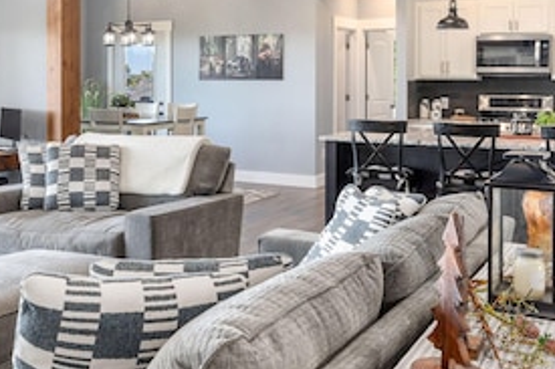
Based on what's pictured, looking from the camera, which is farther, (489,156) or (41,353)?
(489,156)

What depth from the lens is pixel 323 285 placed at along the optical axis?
1545 millimetres

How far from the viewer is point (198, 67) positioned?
10061 mm

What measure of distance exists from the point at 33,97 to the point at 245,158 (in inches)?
155

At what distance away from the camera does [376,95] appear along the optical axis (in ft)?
35.1

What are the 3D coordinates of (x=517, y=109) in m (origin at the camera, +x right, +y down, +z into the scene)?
(2.55, -0.83, 8.64)

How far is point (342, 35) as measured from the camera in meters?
10.1

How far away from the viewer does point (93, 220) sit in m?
4.30

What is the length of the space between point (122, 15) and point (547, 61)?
17.7 feet

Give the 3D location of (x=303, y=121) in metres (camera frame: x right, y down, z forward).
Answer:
(0.31, -0.78, 9.55)

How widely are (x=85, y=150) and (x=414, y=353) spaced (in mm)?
3466

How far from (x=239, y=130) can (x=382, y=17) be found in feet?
8.37

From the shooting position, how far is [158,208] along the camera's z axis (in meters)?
4.17

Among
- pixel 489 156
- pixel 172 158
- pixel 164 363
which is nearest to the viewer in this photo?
pixel 164 363

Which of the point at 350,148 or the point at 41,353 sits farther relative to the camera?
the point at 350,148

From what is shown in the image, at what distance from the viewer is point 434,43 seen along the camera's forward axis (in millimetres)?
8804

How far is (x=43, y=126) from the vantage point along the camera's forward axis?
6.38 m

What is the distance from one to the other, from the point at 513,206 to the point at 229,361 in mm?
999

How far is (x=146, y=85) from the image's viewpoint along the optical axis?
10.4 m

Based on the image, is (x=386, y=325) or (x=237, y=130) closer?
(x=386, y=325)

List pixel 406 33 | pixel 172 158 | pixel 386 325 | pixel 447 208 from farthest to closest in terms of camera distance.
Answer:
pixel 406 33
pixel 172 158
pixel 447 208
pixel 386 325

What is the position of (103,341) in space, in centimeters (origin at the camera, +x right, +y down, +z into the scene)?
(-33, 30, 145)

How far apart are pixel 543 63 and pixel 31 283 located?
7.71m
